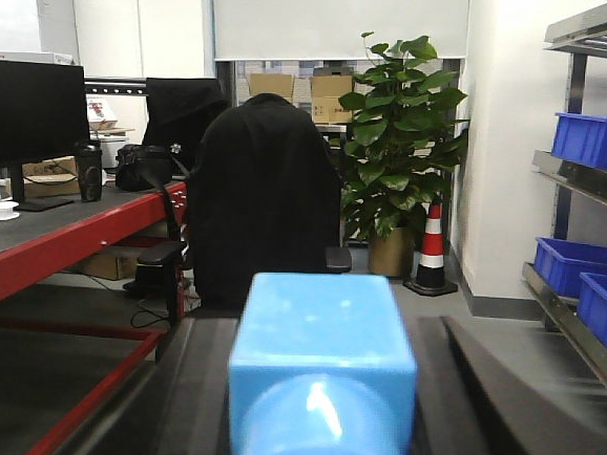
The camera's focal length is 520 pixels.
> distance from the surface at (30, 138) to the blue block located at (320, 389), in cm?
About 182.5 cm apart.
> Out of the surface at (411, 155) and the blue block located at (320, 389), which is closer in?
It looks like the blue block located at (320, 389) is nearer.
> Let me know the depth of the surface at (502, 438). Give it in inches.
It's roughly 2.8 in from the lens.
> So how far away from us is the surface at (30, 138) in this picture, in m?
The camera is 1.657 m from the surface at (30, 138).
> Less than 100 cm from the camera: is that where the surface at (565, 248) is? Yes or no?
no
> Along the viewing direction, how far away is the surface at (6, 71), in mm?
Roughly 1548 mm.
